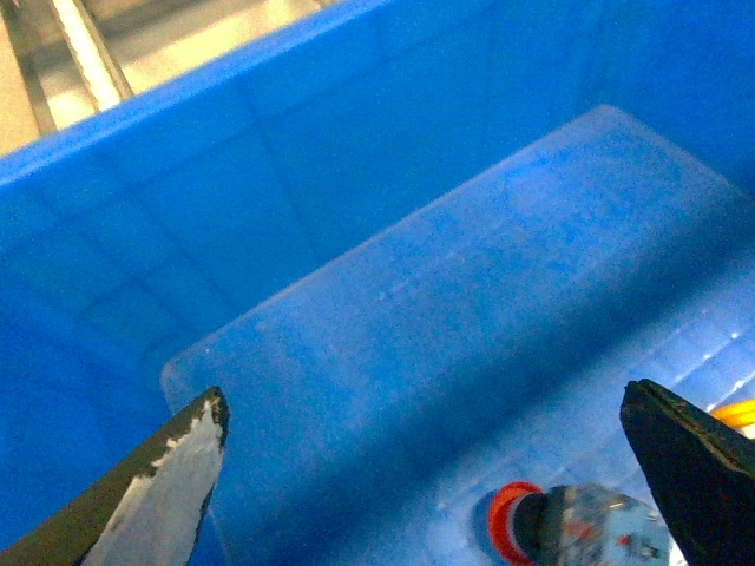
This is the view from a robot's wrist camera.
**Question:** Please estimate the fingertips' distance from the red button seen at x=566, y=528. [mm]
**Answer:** 126 millimeters

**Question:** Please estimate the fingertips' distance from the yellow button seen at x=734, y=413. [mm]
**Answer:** 232 millimeters

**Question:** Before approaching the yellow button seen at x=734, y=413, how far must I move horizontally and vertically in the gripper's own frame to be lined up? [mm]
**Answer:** 174 millimeters right, 109 millimeters down

